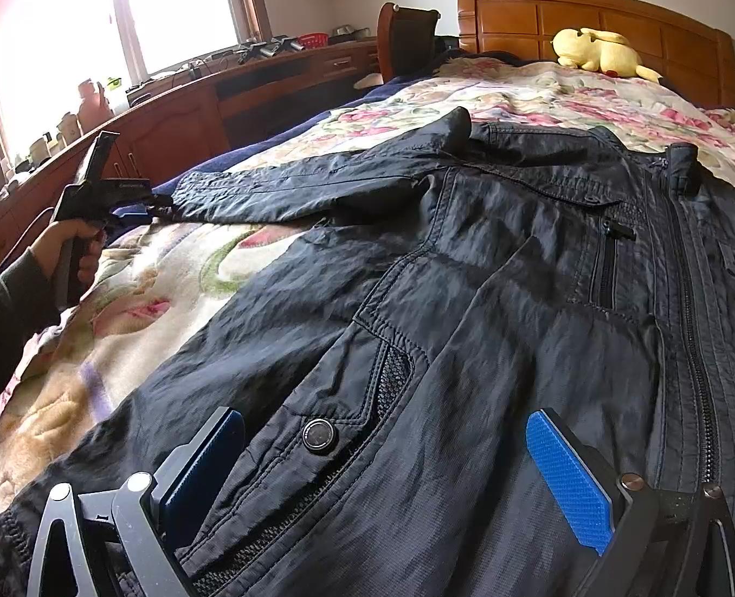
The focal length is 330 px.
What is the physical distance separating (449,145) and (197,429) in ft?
0.948

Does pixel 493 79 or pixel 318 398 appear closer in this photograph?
pixel 318 398

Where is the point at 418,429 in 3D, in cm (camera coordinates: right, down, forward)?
(1.7, 4.5, 10.8)

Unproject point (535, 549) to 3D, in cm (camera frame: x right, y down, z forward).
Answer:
(4.5, 6.8, 6.3)

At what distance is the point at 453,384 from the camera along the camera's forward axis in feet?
0.393

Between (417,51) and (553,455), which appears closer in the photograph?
(553,455)

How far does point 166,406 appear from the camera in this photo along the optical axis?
133mm

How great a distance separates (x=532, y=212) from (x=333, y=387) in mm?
183

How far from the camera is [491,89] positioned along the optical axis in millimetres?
769

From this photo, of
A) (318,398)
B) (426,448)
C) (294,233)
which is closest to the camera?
(426,448)

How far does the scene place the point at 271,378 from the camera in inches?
5.63

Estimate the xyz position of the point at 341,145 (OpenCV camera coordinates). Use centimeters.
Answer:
(-4.3, -24.1, 49.0)

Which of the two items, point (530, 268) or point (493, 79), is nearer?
point (530, 268)

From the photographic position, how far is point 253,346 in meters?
0.161

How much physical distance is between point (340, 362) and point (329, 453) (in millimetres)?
43

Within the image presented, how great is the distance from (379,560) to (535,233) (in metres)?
0.202

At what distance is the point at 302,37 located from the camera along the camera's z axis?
127.3 cm

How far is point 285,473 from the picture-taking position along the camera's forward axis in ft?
0.353

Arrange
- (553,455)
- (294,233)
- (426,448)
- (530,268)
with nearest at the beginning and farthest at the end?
(553,455) → (426,448) → (530,268) → (294,233)

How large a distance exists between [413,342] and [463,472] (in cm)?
6.4

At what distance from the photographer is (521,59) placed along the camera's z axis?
1.105 metres

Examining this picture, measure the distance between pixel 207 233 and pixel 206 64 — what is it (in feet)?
4.464

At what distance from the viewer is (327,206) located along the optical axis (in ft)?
0.832
